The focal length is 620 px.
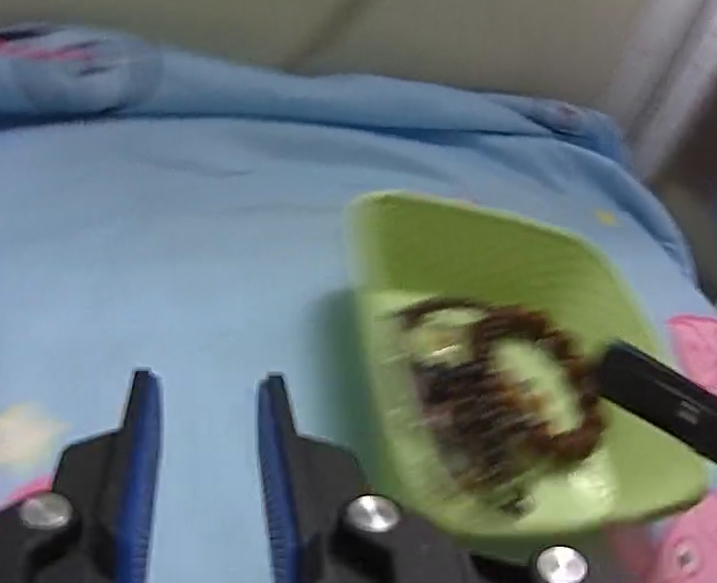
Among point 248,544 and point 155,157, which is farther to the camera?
point 155,157

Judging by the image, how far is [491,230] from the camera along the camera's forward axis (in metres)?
0.33

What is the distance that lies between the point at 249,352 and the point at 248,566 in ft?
0.32

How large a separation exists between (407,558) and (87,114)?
0.31 m

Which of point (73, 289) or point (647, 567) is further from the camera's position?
point (647, 567)

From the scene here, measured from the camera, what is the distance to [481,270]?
13.32 inches

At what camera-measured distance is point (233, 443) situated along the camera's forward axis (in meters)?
0.23

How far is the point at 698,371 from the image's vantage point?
40.5 cm

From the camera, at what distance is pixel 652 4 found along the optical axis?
1.824 feet

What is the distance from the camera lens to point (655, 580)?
0.27m

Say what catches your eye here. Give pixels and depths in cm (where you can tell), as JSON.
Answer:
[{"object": "brown bead bracelet", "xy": [551, 390]}, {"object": "green tray", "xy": [490, 259], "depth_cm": 33.6}]

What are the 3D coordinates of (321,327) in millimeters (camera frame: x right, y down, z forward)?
(-17, 17, 294)

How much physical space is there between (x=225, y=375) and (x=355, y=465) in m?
0.17

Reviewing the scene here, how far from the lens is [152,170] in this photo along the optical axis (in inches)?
12.38

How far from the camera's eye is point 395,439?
8.41 inches

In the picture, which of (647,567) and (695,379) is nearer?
(647,567)

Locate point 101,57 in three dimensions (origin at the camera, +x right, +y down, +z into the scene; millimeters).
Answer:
(-137, -129, 302)

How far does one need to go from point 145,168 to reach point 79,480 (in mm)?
258
